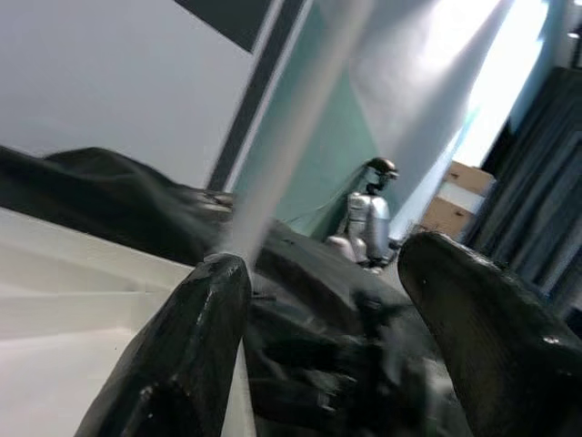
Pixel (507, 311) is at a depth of 67 millimeters.
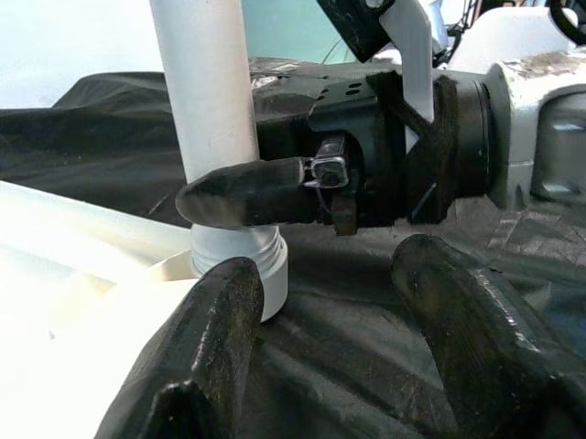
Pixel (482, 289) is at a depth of 68 millimeters.
